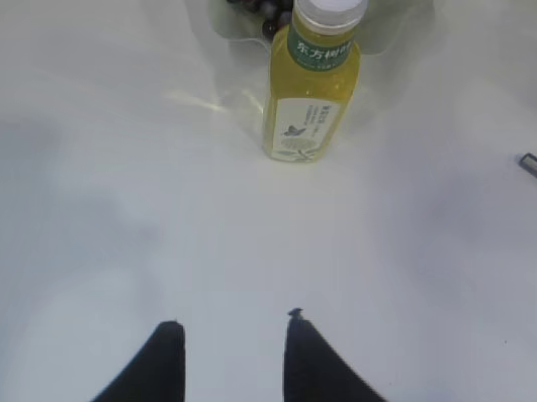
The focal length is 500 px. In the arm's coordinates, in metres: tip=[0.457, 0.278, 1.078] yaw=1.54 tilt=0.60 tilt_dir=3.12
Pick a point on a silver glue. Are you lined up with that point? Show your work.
Silver glue: pixel (533, 168)
Where the gripper would land if it went straight down: (232, 347)
Gap right in the picture ≈ 0.269 m
Gap up in the picture ≈ 0.158 m
Picture right, in the arm's axes = (cos(yaw), sin(yaw)) = (cos(1.54), sin(1.54)) = (0.031, 1.000)
Picture up, in the arm's axes = (-sin(yaw), cos(yaw)) = (-1.000, 0.031)
Move = gap right × picture right + gap up × picture up = 0.269 × (0.031, 1.000) + 0.158 × (-1.000, 0.031) = (-0.150, 0.274) m
New position = tip + move = (0.457, 0.278) + (-0.150, 0.274) = (0.307, 0.552) m
Distance to move = √((-0.150)² + 0.274²) = 0.312 m
Lined up (within 0.02 m)? 0.312 ≥ 0.02, so no
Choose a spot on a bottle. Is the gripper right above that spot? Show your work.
Bottle: pixel (309, 91)
Where the gripper would land if it went straight down: (232, 347)
Gap right in the picture ≈ 0.052 m
Gap up in the picture ≈ 0.168 m
Picture right, in the arm's axes = (cos(yaw), sin(yaw)) = (cos(1.54), sin(1.54)) = (0.031, 1.000)
Picture up, in the arm's axes = (-sin(yaw), cos(yaw)) = (-1.000, 0.031)
Move = gap right × picture right + gap up × picture up = 0.052 × (0.031, 1.000) + 0.168 × (-1.000, 0.031) = (-0.166, 0.057) m
New position = tip + move = (0.457, 0.278) + (-0.166, 0.057) = (0.291, 0.335) m
Distance to move = √((-0.166)² + 0.057²) = 0.176 m
Lined up (within 0.02 m)? 0.176 ≥ 0.02, so no
